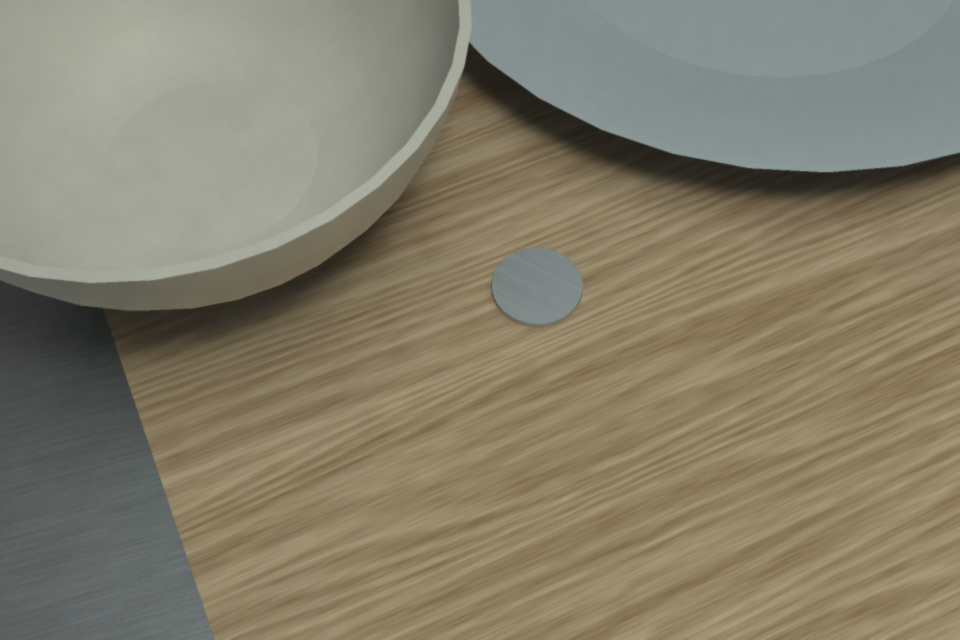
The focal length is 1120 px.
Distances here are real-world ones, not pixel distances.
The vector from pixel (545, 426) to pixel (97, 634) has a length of 0.12 meters.
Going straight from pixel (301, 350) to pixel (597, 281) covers 0.08 meters.
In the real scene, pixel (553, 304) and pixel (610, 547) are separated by 0.07 meters, point to point.
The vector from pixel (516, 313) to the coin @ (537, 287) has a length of 0.01 meters.
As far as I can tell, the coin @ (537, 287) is 0.31 meters from the camera.
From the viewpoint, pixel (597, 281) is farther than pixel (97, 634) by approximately 0.05 meters.
